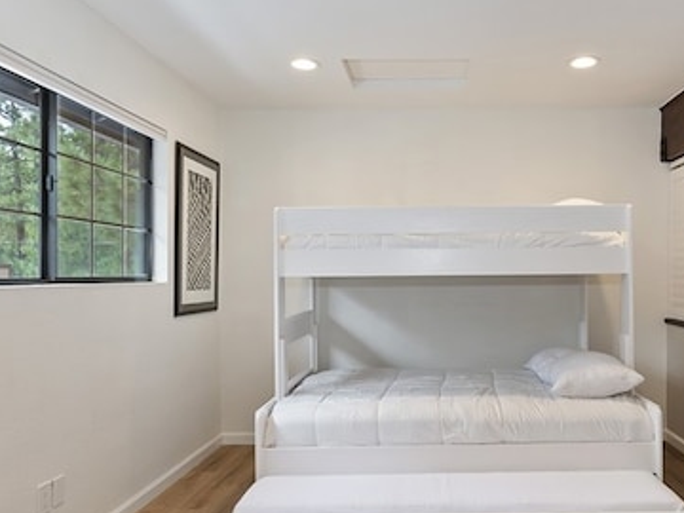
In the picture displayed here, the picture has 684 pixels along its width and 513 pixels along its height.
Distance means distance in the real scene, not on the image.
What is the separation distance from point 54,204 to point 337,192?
6.03 feet

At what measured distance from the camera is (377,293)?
3967mm

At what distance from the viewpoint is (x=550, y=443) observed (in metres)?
2.41

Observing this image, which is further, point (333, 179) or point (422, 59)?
point (333, 179)

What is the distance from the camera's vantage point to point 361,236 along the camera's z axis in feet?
9.46

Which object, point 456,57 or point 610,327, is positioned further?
point 610,327

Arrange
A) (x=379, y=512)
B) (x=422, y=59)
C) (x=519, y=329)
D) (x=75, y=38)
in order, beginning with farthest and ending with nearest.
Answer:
1. (x=519, y=329)
2. (x=422, y=59)
3. (x=75, y=38)
4. (x=379, y=512)

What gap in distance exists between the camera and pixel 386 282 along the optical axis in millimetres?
3943

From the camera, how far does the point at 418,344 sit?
12.8 feet

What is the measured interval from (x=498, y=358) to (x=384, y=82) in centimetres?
194

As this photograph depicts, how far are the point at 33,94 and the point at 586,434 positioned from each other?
2.70 meters

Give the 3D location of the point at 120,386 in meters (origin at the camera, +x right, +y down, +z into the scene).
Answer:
(-1.01, 0.62, 2.89)

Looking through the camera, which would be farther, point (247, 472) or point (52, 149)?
point (247, 472)

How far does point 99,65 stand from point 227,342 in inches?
77.4

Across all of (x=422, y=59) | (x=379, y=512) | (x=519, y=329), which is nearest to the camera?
(x=379, y=512)

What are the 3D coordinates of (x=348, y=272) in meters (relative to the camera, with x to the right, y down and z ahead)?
(0.05, 0.08, 2.86)

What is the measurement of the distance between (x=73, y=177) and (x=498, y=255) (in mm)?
1955

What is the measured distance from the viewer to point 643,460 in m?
2.33

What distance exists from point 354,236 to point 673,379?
7.88 feet

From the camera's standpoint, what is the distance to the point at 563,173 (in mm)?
3776

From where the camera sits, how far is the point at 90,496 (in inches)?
104

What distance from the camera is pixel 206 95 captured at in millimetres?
3956

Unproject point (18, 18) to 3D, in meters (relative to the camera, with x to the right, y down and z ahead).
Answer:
(-1.13, -0.84, 2.35)
